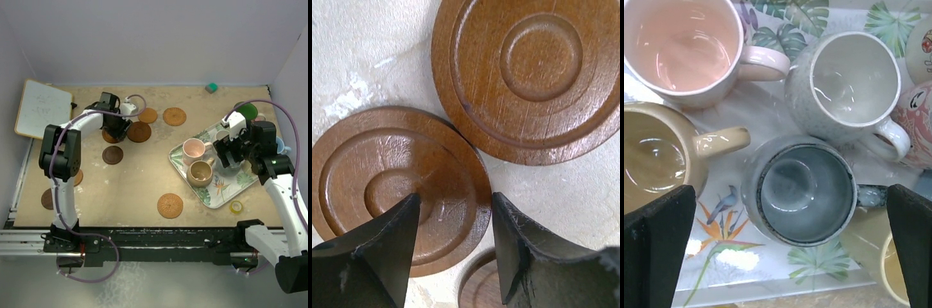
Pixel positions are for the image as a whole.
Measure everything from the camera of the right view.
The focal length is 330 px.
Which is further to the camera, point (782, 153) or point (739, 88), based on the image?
point (739, 88)

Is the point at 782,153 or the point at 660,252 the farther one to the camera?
the point at 782,153

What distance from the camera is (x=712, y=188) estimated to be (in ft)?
1.057

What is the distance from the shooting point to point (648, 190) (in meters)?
0.287

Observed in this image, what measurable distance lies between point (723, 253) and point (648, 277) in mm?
229

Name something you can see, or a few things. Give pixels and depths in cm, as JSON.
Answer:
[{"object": "slate mug", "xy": [808, 201], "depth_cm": 32.5}, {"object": "pink mug", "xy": [680, 36], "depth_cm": 30.1}]

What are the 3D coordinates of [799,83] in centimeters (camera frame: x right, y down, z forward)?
(1.7, -5.7, 26.2)

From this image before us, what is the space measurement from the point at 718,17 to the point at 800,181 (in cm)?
16.6

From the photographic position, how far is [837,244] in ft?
1.128

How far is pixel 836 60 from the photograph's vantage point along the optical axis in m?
0.300

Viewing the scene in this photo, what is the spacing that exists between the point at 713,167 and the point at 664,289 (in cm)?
21.0

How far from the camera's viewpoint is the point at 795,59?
0.281 metres

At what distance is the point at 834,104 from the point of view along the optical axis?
33.7cm

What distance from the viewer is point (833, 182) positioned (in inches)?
11.55

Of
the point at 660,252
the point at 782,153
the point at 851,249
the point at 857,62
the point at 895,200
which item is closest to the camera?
the point at 660,252

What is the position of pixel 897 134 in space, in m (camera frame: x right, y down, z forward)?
(0.101, -0.017, 0.269)

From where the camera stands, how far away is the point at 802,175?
32.4 centimetres

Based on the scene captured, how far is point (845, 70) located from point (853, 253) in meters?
0.179
